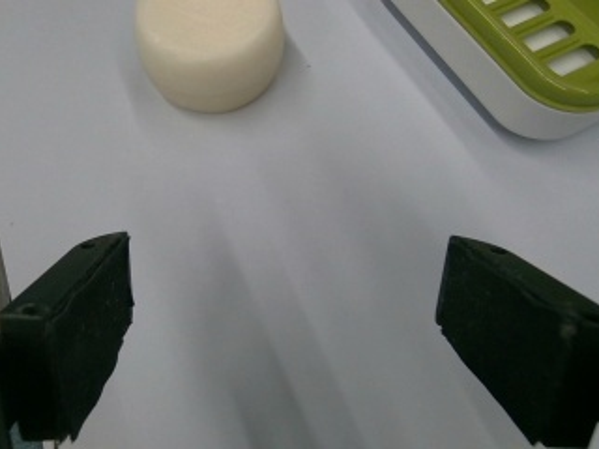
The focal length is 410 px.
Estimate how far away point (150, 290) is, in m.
0.160
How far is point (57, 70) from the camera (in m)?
0.203
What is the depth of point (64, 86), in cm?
19.9
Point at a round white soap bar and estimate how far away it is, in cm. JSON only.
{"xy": [210, 42], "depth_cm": 15.9}
